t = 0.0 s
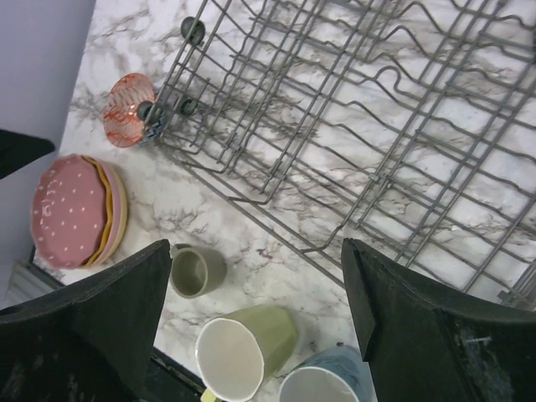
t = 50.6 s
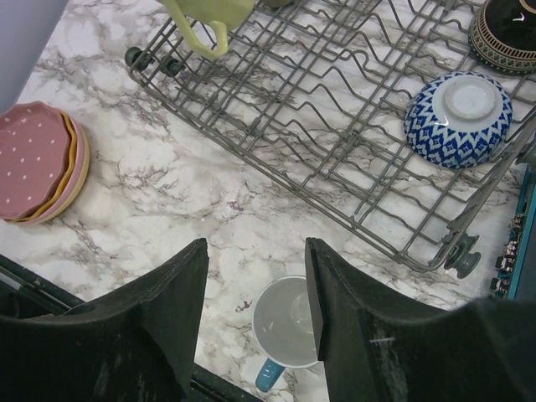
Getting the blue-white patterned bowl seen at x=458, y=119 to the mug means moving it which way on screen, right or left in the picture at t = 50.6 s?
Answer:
Left.
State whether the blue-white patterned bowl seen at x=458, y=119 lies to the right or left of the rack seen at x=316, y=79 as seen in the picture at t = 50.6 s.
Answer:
Right.
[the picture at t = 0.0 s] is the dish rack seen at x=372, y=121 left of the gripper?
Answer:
No.
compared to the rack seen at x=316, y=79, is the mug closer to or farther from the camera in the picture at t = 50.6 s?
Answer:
Closer.
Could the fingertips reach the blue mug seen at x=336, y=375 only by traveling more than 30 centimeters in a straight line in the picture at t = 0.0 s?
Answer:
No.
